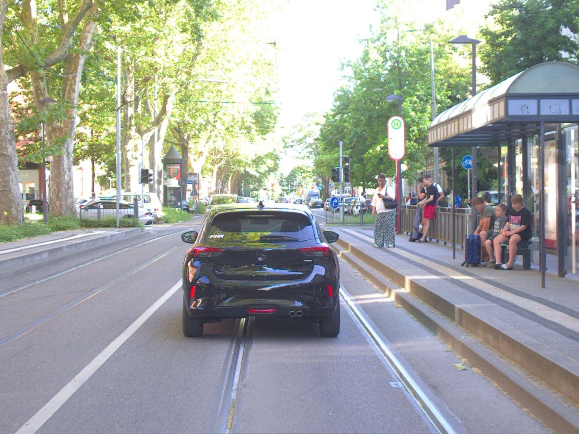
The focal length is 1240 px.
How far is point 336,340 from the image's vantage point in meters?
13.1

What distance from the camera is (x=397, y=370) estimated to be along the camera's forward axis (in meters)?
11.0

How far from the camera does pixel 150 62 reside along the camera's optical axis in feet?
248

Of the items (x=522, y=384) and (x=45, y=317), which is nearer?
(x=522, y=384)

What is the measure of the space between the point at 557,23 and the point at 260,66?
3287 cm

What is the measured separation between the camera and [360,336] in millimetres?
13546

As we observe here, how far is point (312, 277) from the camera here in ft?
41.2

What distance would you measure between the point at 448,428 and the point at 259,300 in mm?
4387

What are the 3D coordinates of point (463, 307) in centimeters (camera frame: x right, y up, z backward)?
(187, -97, -1332)

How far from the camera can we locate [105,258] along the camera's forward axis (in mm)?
30241

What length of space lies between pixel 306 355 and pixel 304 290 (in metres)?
0.72

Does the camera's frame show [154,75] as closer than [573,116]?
No

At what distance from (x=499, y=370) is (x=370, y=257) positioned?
17.0m

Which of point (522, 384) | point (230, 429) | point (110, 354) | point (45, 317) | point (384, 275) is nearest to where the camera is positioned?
point (230, 429)

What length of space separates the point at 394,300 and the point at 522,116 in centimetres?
341

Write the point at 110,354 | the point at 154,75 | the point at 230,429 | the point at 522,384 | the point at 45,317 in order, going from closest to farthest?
1. the point at 230,429
2. the point at 522,384
3. the point at 110,354
4. the point at 45,317
5. the point at 154,75

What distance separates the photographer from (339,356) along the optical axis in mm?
11827

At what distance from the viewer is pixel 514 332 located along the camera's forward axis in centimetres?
1074

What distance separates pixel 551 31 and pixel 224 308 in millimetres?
31060

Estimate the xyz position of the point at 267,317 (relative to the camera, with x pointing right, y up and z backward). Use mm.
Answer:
(-217, -1005, -12514)

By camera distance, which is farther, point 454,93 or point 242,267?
point 454,93

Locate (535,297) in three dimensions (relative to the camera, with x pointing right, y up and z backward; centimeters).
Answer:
(293, -95, -1477)

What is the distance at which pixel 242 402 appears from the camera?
947 centimetres
